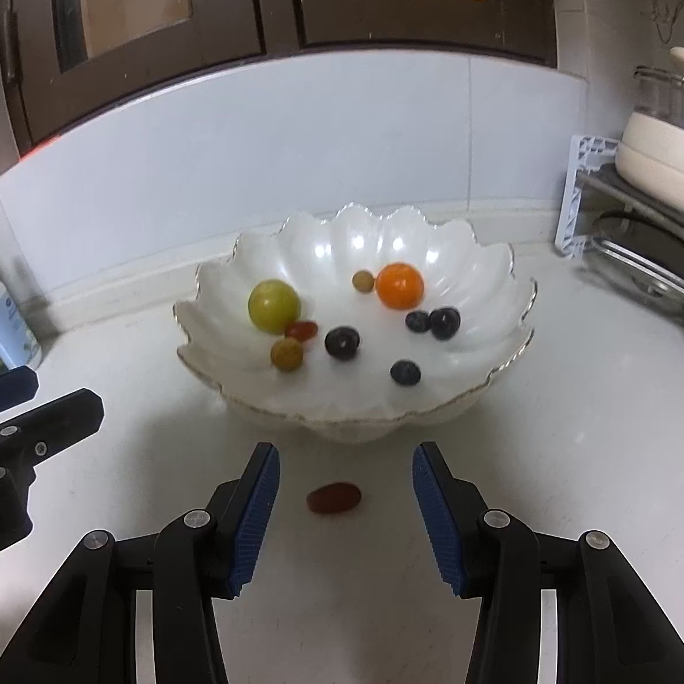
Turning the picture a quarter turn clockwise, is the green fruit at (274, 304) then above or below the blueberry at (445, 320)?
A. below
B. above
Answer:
B. above
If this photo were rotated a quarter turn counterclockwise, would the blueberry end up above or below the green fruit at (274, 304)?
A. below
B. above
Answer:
B. above
